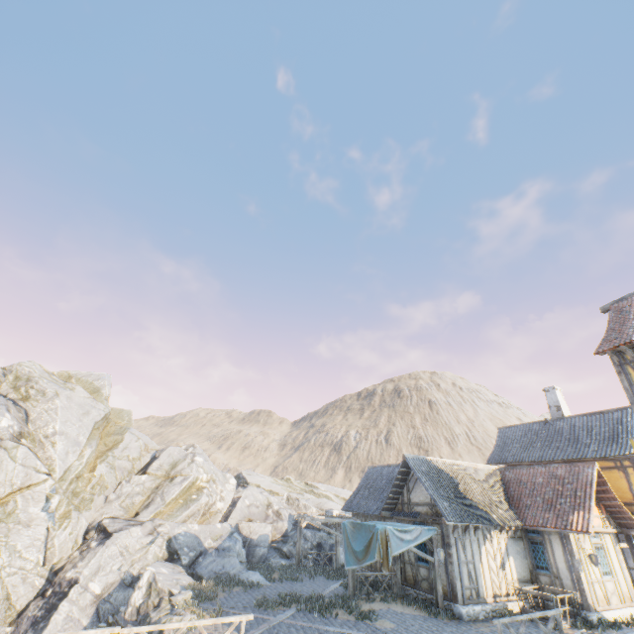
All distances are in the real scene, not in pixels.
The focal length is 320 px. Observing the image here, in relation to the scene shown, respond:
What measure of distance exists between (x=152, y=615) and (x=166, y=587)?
1.30 metres

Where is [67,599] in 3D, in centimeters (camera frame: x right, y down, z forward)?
(-1167, 1325, 1485)

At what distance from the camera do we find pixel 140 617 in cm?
1273

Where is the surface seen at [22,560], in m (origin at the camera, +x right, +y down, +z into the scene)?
(-14.78, 12.20, 15.90)

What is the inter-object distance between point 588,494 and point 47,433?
30765 mm

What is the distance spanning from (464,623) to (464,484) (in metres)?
6.30

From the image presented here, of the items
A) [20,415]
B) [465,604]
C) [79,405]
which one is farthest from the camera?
[79,405]

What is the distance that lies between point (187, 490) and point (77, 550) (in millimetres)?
6596

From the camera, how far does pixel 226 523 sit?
21.2 m

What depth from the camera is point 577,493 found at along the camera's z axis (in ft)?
51.6

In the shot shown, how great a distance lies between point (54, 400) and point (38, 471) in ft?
16.9

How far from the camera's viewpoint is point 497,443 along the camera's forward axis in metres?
25.4

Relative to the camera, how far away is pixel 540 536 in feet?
52.1

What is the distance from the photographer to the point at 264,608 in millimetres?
12859

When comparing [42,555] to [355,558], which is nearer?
[355,558]

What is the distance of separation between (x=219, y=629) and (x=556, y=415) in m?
24.7

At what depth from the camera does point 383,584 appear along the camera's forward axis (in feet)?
51.4

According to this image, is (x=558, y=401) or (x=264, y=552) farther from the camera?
(x=558, y=401)

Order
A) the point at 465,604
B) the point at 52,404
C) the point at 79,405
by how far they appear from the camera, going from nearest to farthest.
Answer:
the point at 465,604 < the point at 52,404 < the point at 79,405

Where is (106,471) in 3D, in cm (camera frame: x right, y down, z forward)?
(-1482, 1084, 2231)

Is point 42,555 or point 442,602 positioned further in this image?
point 42,555

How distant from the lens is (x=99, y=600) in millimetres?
15258

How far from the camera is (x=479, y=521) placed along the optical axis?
15180 mm
